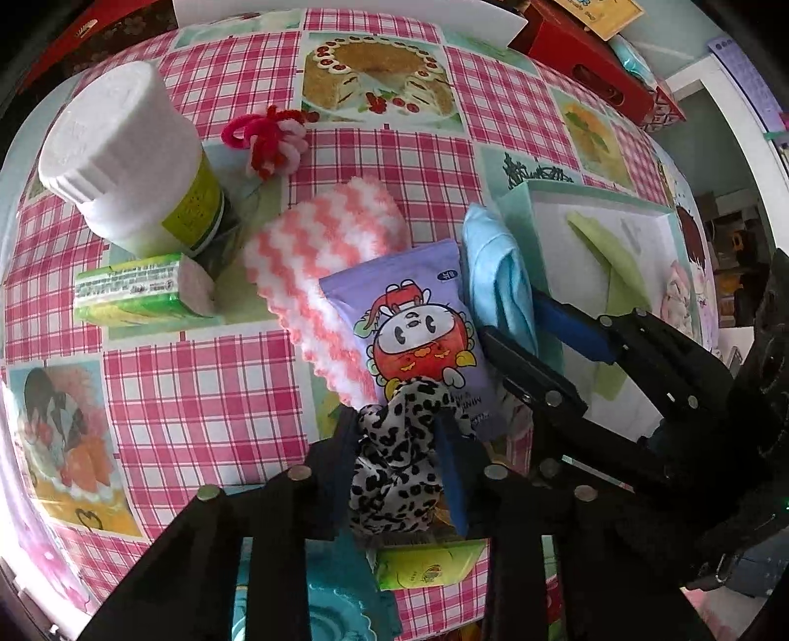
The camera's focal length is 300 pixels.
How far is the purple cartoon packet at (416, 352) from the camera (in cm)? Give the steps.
Actual size ≈ 4.9 cm
Edge pixels: (366, 366), (476, 337)
Apparent size = √((476 − 366)² + (366 − 337)²) = 114 px
Depth = focal length × actual size / apparent size = 300 × 4.9 / 114 = 12.9 cm
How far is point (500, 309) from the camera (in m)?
0.127
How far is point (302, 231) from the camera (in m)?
0.135
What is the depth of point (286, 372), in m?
0.143
